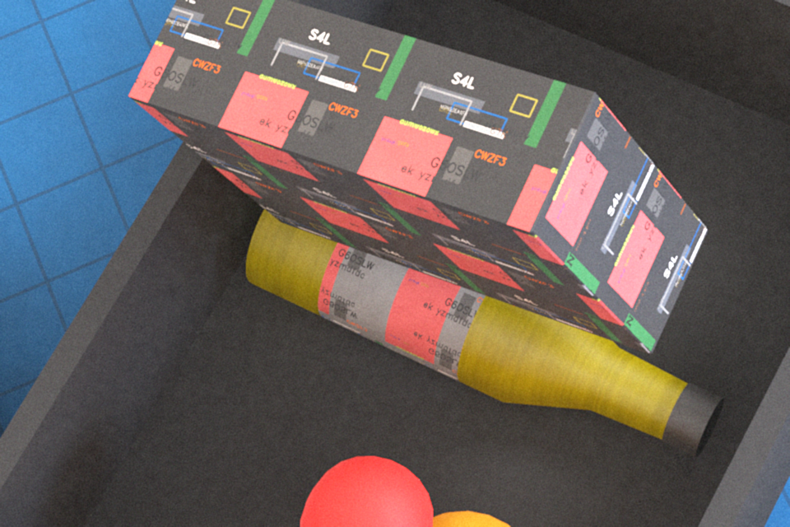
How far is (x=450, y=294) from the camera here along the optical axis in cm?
115.3

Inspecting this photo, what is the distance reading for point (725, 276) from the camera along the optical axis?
1.21m

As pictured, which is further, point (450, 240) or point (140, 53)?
point (140, 53)

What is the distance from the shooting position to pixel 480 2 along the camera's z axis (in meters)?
1.28

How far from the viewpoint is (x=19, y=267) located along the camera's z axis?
125.1 centimetres

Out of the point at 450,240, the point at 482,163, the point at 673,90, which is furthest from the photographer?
the point at 673,90

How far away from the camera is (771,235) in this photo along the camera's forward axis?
47.77 inches

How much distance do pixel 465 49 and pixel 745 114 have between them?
14.6 centimetres

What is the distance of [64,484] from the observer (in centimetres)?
114.4

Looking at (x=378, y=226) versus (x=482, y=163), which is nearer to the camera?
(x=482, y=163)

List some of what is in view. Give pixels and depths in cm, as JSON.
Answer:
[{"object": "box", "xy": [428, 160], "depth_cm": 98.1}]

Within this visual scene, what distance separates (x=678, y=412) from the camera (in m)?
1.14

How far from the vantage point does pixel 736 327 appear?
119.6 cm

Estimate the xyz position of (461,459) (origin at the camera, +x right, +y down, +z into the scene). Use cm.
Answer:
(3.2, 9.3, 118.4)

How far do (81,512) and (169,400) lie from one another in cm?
7.2

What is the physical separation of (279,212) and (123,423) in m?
0.13

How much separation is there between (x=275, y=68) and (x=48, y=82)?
0.29m

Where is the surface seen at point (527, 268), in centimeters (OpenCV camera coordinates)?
(5.4, 0.2, 101.9)
